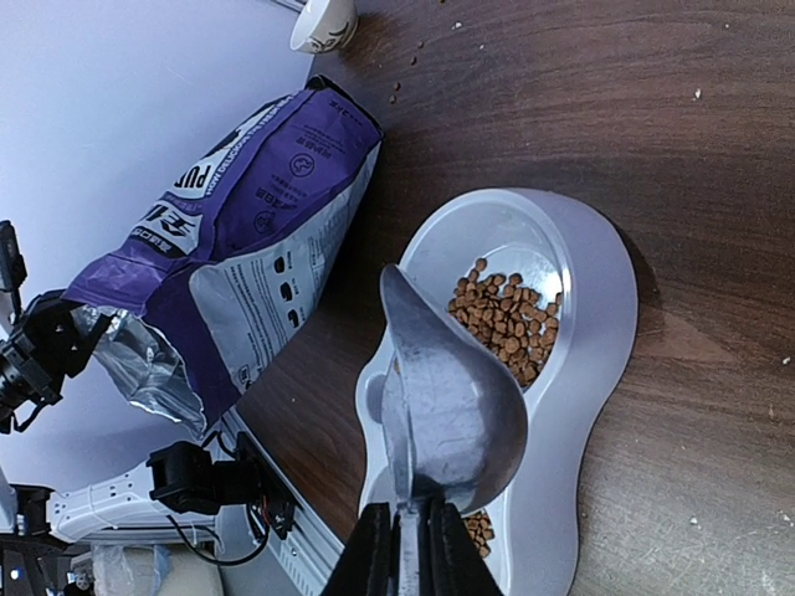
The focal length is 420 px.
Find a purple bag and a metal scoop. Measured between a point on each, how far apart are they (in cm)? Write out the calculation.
Purple bag: pixel (214, 279), depth ≈ 27.3 cm
Metal scoop: pixel (454, 415), depth ≈ 9.4 cm
Gap in the image plane ≈ 14.8 cm
Depth gap = 27.3 - 9.4 = 17.9 cm
Total distance = √(gap in the image plane² + depth gap²) = √(14.8² + 17.9²) = 23.2 cm
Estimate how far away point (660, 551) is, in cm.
16.4
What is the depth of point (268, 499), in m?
0.489
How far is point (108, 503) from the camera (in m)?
0.392
